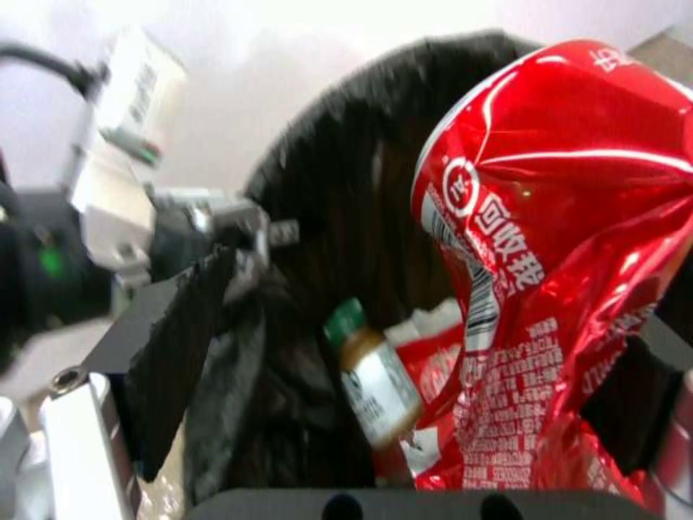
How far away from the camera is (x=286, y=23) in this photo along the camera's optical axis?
1.425ft

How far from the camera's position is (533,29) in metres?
0.63

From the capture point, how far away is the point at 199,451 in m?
0.22

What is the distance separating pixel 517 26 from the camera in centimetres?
60.0

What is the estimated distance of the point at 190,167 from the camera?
471 millimetres

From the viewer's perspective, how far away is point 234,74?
43.6cm

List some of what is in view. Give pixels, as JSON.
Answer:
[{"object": "green-capped bottle", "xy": [371, 379]}, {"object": "red snack packet", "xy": [555, 290]}]

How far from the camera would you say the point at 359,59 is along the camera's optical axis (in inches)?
19.81

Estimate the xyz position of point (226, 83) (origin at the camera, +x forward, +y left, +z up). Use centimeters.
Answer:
(43.7, 15.3, 16.6)

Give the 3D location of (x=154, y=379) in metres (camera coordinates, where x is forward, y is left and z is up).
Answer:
(0.080, 0.045, -0.021)

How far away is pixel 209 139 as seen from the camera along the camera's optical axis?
463mm
